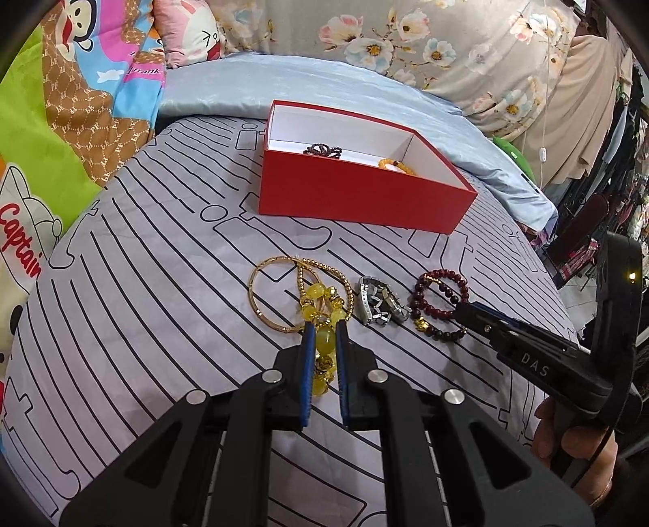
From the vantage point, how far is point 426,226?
0.869 feet

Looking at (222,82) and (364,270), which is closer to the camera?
(364,270)

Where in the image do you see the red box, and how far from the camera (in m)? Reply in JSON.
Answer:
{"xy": [357, 199], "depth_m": 0.224}

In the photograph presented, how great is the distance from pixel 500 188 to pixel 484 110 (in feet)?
2.733

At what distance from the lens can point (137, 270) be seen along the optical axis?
0.153 metres

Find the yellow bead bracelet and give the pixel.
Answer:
(322, 320)

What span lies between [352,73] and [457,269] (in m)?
1.011

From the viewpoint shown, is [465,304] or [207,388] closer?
[207,388]

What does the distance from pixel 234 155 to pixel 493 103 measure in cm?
134.5

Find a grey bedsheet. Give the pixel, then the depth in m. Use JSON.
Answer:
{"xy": [162, 304], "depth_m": 0.146}

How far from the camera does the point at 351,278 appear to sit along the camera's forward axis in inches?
8.01

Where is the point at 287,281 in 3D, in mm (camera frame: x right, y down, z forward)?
(-28, 14, 187)

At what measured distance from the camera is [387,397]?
0.210ft

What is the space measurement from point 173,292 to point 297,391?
0.131 m

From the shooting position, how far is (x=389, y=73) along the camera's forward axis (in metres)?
0.933

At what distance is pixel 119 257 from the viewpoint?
0.500ft

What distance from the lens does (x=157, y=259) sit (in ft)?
0.541

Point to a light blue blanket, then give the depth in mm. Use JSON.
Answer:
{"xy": [243, 89], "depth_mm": 395}

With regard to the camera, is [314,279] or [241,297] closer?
[241,297]

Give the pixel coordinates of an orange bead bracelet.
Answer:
[395, 163]

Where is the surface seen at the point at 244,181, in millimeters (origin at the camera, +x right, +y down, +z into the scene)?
(-88, -90, 254)

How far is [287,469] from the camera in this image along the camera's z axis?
0.104 m

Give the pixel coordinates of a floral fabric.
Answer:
[405,44]
